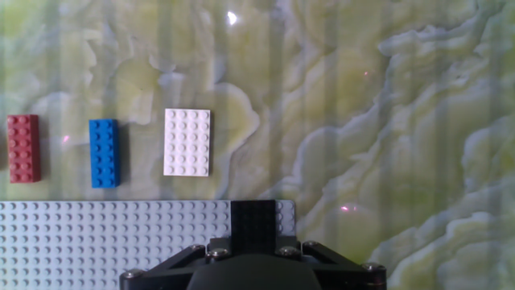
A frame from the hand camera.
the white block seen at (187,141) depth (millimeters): 259
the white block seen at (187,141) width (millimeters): 33
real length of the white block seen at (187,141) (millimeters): 48
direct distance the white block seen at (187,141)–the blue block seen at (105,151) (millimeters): 56
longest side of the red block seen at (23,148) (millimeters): 46
